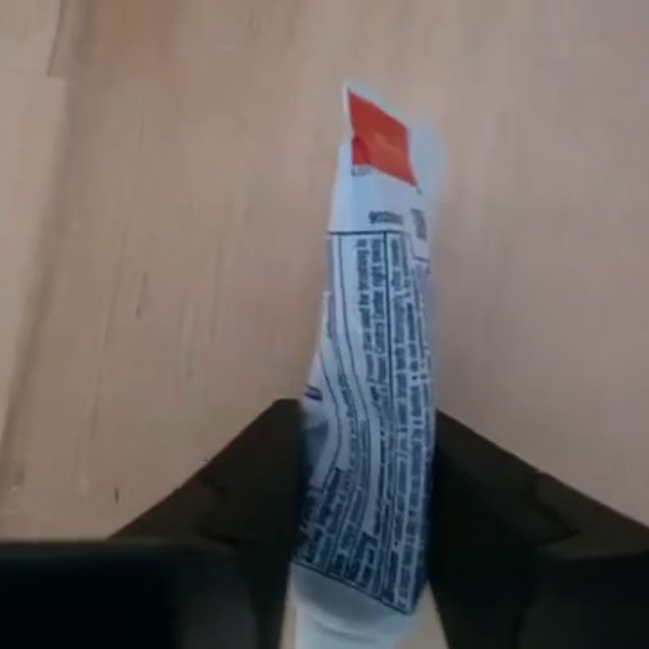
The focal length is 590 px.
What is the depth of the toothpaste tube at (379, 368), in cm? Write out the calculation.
Physical size ≈ 1.7 cm
Opposite edges: (313, 365), (431, 372)
Size in the image = √((431 - 313)² + (372 - 365)²) = 118 px
Distance = focal length × physical size / size in the image = 590 × 1.7 / 118 = 8.5 cm
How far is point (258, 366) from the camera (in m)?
0.106
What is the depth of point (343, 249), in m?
0.084
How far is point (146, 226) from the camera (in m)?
0.107
